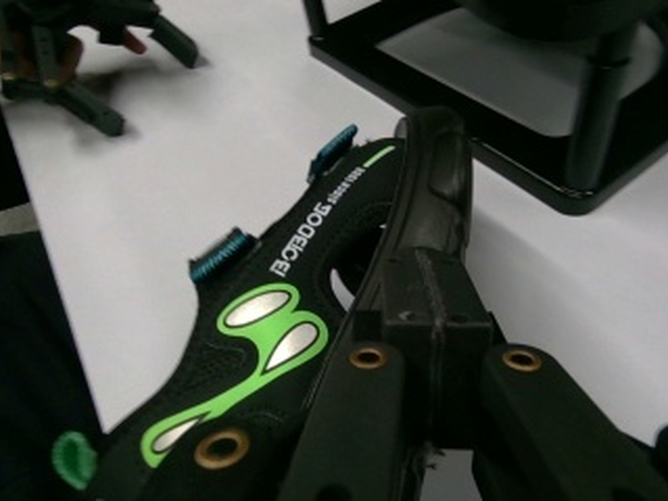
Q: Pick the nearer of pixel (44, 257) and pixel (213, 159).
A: Pixel (213, 159).
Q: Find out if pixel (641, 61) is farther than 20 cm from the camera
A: Yes.
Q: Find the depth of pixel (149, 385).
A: 21.0 cm.
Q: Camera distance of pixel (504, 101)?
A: 28.1 cm.
